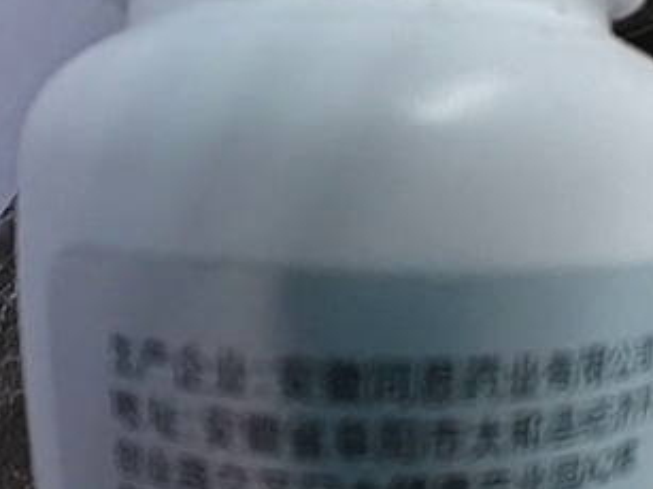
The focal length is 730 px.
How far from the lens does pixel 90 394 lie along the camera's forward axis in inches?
1.87

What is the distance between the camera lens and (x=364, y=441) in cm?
4.1

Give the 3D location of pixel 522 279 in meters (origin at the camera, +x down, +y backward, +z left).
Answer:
(0.002, -0.041, -0.011)

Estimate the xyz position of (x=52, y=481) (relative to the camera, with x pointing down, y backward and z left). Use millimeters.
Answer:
(18, -52, 21)

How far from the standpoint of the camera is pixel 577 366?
0.043m

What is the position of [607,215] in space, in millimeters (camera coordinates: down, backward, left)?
(-2, -43, -17)

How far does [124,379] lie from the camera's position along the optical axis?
1.80 inches

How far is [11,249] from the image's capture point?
0.495m

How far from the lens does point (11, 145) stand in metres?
0.566

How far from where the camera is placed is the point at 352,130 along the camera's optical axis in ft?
0.132

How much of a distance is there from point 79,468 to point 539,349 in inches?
1.29

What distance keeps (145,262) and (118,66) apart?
14 millimetres

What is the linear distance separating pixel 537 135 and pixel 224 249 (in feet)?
0.064

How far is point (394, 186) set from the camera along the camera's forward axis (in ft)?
0.132

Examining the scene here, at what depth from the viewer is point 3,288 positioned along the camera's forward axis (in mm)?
470

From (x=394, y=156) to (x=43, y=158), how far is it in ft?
0.086

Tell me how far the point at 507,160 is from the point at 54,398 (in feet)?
0.117
